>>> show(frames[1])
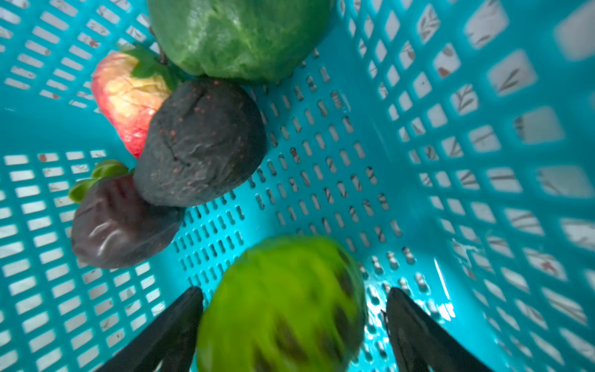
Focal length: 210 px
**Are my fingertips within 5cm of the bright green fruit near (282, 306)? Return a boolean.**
true

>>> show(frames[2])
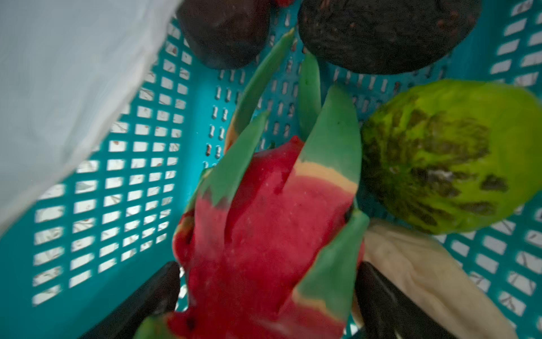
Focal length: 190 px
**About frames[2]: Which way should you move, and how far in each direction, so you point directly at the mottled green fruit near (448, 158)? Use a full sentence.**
The gripper is lined up with the mottled green fruit near (448, 158) once it moves 7.6cm to the right and 5.4cm up.

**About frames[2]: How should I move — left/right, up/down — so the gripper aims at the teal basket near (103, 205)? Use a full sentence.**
Aligning the claw with the teal basket near (103, 205) in the gripper frame takes 10.9cm to the left and 0.8cm up.

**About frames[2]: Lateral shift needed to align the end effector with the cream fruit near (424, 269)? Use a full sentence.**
The side offset from the fingertips to the cream fruit near (424, 269) works out to 7.6cm to the right.

